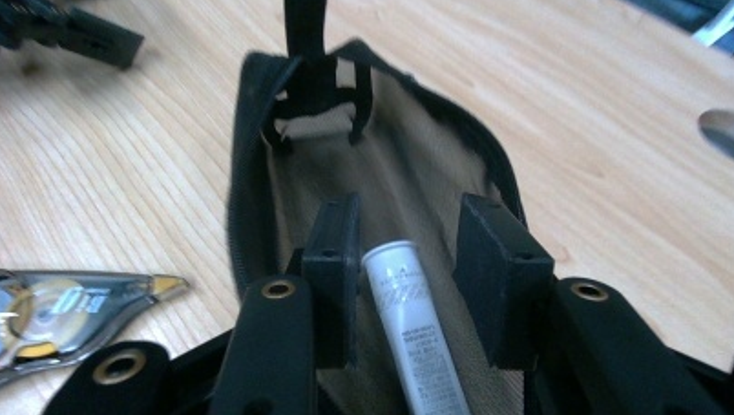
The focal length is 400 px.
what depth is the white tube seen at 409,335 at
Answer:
15.1 cm
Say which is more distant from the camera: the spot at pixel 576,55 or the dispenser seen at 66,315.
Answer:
The spot at pixel 576,55
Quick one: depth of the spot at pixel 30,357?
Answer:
14.9 cm
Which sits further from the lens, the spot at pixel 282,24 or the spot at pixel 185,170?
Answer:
The spot at pixel 282,24
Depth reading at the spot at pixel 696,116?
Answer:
26.5 cm
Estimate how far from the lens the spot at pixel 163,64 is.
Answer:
25.8 cm
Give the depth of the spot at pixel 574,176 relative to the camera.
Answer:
22.9 cm
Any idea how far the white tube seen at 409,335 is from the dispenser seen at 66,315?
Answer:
13.6 cm
